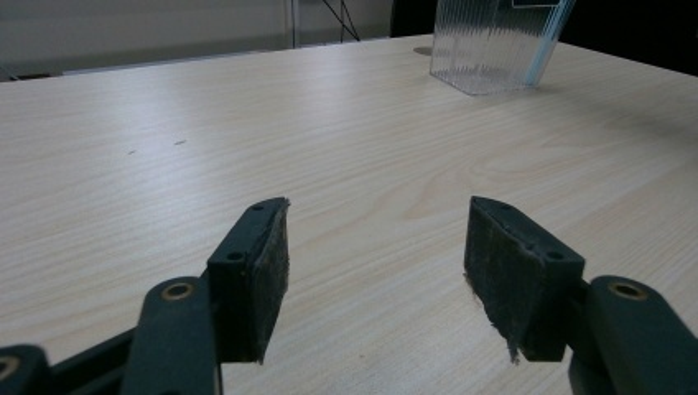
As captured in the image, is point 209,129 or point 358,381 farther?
point 209,129

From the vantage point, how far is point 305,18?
1.514 m

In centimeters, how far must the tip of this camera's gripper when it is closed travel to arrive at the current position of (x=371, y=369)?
6.2

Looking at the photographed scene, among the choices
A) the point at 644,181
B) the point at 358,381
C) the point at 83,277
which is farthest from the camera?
the point at 644,181

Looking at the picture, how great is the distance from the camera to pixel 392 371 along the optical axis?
0.446ft

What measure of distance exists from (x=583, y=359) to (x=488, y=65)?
337 millimetres

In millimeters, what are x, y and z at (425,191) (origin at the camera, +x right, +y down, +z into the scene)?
(49, -4, 229)

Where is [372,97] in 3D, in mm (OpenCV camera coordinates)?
(23, -98, 350)

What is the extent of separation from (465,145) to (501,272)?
0.215m

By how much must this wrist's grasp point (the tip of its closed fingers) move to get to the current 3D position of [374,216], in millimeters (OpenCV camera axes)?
(5, 3, 95)

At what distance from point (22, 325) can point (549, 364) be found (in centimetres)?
20.9

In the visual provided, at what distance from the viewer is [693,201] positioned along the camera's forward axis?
0.770 feet

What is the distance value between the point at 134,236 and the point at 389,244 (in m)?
0.134

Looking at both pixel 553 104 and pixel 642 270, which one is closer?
pixel 642 270

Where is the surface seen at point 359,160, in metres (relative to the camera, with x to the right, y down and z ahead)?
(0.008, -0.027, 0.256)

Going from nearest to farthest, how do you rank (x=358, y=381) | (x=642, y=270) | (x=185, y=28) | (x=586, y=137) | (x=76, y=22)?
1. (x=358, y=381)
2. (x=642, y=270)
3. (x=586, y=137)
4. (x=76, y=22)
5. (x=185, y=28)

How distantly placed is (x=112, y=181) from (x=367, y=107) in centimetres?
21.0

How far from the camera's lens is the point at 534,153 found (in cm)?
27.7

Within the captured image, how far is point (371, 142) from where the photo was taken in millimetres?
279

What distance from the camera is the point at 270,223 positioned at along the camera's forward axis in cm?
8.7

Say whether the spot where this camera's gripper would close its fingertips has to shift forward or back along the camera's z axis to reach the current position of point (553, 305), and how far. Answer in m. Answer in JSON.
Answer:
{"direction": "back", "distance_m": 0.045}

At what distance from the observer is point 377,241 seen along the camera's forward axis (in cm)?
19.2

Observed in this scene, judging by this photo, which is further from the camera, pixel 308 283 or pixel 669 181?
pixel 669 181

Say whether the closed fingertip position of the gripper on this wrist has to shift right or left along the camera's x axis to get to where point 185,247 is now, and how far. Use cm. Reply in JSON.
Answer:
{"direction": "left", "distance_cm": 9.3}

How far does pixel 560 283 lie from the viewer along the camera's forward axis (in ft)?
0.221

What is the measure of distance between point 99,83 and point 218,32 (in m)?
1.159

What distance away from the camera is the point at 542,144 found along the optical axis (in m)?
0.291
